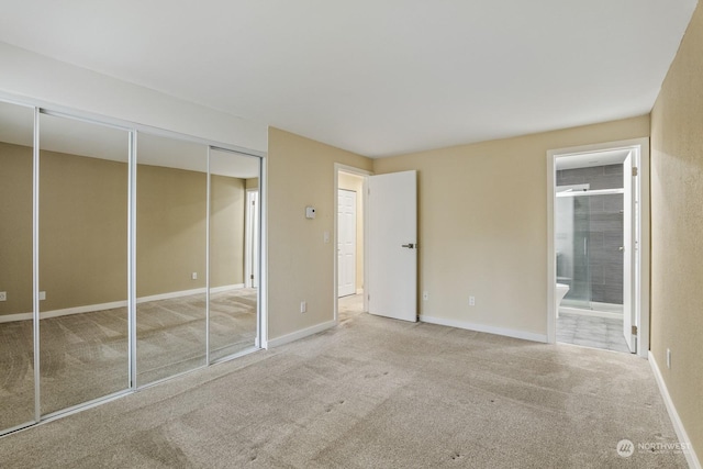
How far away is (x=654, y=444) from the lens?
6.68 feet

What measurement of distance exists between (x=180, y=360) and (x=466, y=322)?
3377 millimetres

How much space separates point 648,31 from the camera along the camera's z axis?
6.48 feet

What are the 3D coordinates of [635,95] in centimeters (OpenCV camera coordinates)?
(239, -117, 288)

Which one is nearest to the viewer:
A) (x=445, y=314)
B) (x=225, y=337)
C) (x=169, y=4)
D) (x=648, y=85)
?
(x=169, y=4)

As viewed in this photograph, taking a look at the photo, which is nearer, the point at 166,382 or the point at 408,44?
the point at 408,44

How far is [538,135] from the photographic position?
3.98 m

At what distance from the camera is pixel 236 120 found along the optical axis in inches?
137

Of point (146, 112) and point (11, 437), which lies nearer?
point (11, 437)

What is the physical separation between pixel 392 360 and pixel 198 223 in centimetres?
230

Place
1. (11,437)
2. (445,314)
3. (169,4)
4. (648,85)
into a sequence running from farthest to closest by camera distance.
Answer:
(445,314), (648,85), (11,437), (169,4)

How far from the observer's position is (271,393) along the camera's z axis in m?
2.69

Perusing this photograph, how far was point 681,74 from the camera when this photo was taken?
212 cm

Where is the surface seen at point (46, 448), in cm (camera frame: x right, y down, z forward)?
(-178, 125, 200)

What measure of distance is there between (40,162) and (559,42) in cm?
345

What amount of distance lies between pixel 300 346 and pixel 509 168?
3.25 meters

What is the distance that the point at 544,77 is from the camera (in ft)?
8.41

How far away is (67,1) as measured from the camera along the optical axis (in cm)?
174

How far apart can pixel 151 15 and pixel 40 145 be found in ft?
4.15

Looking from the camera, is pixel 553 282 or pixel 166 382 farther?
pixel 553 282

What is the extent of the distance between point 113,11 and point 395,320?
4402 millimetres

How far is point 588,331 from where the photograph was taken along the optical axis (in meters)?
4.43

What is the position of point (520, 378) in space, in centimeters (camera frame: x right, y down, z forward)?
(146, 124, 296)
